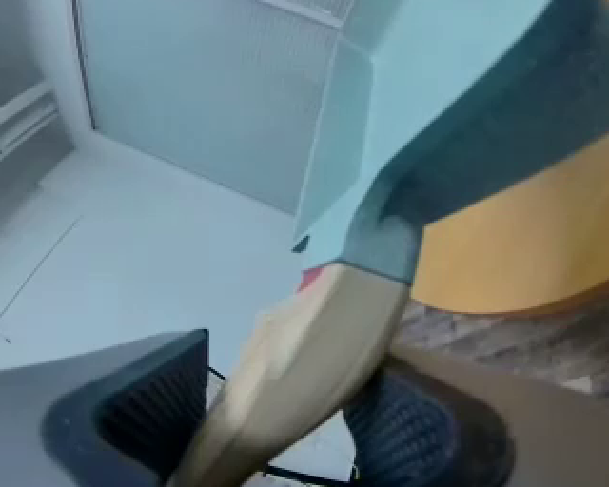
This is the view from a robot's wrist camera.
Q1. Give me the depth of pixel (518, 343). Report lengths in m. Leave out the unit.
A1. 0.926

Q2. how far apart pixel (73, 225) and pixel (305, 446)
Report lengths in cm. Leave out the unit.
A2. 177.3

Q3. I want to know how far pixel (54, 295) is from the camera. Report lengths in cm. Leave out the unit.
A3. 122.3

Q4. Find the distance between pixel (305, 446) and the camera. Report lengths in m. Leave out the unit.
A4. 1.365

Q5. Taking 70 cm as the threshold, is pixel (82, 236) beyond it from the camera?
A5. yes

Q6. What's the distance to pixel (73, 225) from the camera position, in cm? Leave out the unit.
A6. 141.1

